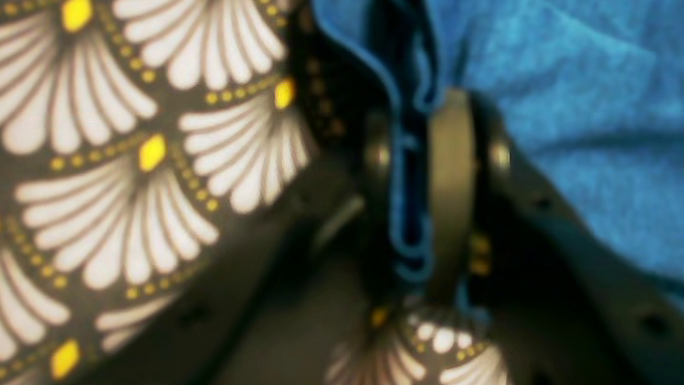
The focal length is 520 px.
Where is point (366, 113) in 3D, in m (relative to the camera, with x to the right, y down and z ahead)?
(0.005, -0.017, 0.109)

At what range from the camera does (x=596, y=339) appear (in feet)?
0.204

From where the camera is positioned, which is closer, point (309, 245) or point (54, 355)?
point (309, 245)

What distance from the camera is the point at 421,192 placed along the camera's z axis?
0.317 ft

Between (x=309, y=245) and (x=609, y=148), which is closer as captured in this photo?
(x=309, y=245)

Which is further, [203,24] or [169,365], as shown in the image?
[203,24]

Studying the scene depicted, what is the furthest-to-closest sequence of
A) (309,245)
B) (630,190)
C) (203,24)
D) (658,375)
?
(630,190) → (203,24) → (309,245) → (658,375)

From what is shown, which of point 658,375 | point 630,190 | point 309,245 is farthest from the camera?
point 630,190

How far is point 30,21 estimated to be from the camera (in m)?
0.096

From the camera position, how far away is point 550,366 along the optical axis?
75 millimetres

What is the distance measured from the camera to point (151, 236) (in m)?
0.106

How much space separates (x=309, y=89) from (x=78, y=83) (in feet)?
0.135

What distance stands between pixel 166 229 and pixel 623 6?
4.80 inches

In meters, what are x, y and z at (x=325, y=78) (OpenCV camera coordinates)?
(-0.003, -0.024, 0.108)

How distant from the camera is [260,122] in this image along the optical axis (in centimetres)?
10.9

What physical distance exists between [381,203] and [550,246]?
0.106 ft

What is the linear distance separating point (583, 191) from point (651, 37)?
0.160 feet

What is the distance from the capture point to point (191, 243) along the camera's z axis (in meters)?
0.108

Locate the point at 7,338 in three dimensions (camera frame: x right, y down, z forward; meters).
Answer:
(-0.058, 0.025, 0.103)

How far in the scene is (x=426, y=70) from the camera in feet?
0.324

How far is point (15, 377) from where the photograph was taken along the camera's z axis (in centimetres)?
10.4

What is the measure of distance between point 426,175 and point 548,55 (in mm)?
46

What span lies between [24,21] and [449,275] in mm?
88
